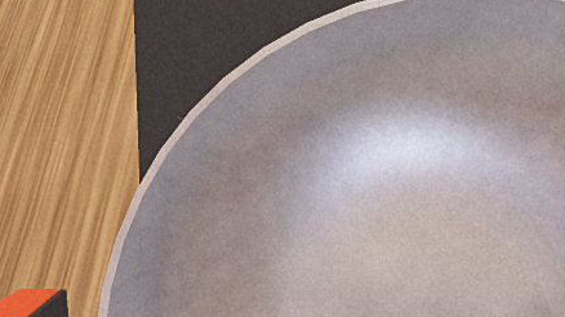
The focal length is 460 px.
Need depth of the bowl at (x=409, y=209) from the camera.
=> 0.141 m
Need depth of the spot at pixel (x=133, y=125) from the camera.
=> 0.207 m
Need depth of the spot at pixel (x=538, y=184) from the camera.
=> 0.126 m
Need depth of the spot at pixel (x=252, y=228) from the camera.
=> 0.146 m
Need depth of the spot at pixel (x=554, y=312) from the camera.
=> 0.117 m
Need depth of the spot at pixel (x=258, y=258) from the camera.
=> 0.146 m
